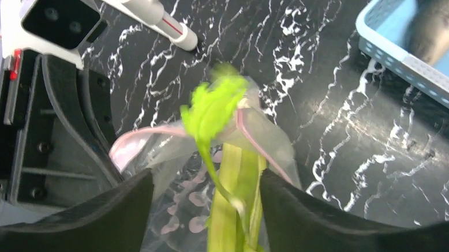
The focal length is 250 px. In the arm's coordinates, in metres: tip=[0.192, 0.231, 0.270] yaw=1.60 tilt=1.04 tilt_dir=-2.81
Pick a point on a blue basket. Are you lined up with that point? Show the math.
Blue basket: pixel (385, 17)
Going straight down, the gripper lands at: (283, 166)
Offset right in the picture ≈ 0.139 m
Offset up in the picture ≈ 0.190 m
Picture right, in the arm's axes = (cos(yaw), sin(yaw)) = (cos(1.60), sin(1.60)) = (-0.029, 1.000)
Picture up, in the arm's axes = (-sin(yaw), cos(yaw)) = (-1.000, -0.029)
Move = offset right · picture right + offset up · picture up = 0.139 · (-0.029, 1.000) + 0.190 · (-1.000, -0.029) = (-0.194, 0.133) m
Goal = tip + move = (0.192, 0.231) + (-0.194, 0.133) = (-0.002, 0.364) m
Distance to move = √((-0.194)² + 0.133²) = 0.235 m
Lined up (within 0.02 m)? 0.235 ≥ 0.02, so no
